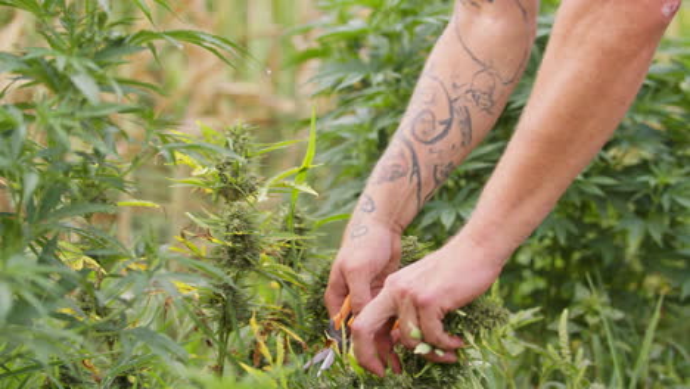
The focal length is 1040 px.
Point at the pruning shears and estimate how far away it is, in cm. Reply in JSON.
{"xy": [335, 338], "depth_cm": 122.8}
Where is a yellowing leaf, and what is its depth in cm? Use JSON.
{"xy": [260, 339], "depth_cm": 120.7}
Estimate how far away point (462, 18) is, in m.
1.362
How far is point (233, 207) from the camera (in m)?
1.183
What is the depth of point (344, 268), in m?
1.232
